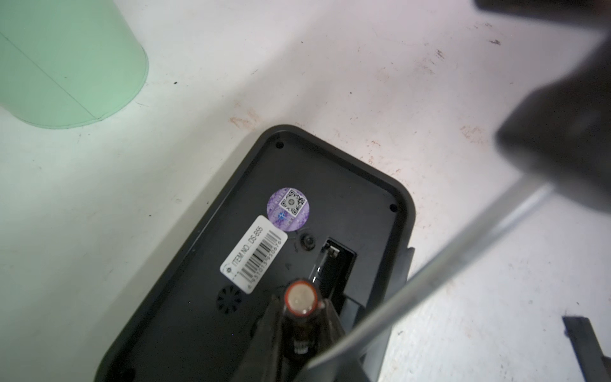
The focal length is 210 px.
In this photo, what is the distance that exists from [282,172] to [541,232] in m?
0.207

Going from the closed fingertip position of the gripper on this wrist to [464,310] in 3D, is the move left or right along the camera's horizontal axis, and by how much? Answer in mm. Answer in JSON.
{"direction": "right", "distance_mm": 108}

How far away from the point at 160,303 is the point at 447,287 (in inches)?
6.85

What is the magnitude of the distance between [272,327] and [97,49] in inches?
7.59

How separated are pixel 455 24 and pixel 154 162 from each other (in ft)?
1.144

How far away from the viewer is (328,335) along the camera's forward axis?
0.072m

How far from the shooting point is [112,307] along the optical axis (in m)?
0.124

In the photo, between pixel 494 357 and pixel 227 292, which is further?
pixel 494 357

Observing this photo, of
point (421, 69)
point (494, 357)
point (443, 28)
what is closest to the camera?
point (494, 357)

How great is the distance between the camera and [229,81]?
0.191 m

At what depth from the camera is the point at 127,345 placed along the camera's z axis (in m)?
0.098

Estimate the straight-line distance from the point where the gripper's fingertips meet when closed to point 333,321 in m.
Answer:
0.022

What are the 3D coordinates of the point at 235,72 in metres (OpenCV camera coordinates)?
(-0.061, -0.099, 0.195)

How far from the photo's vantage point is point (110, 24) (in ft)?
0.492

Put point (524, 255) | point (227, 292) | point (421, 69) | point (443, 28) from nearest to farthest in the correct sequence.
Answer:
1. point (227, 292)
2. point (524, 255)
3. point (421, 69)
4. point (443, 28)

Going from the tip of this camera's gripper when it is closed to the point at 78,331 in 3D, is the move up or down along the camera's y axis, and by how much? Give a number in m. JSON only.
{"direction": "down", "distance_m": 0.024}

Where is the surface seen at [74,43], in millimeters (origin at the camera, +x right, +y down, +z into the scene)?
(-137, -82, 128)

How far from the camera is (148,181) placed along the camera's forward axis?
15.2cm

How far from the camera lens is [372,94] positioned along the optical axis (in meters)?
0.201

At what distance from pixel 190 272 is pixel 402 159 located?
16.9 centimetres

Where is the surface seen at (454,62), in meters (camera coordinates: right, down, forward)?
(0.164, -0.126, 0.229)

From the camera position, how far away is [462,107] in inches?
8.14

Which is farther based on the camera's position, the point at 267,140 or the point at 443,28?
the point at 443,28

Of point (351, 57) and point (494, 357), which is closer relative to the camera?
point (494, 357)

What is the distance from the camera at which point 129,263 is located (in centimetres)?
13.2

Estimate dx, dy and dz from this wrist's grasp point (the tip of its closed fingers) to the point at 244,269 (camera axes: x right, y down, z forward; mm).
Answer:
(-31, -9, 20)

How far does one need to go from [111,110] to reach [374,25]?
26.4 centimetres
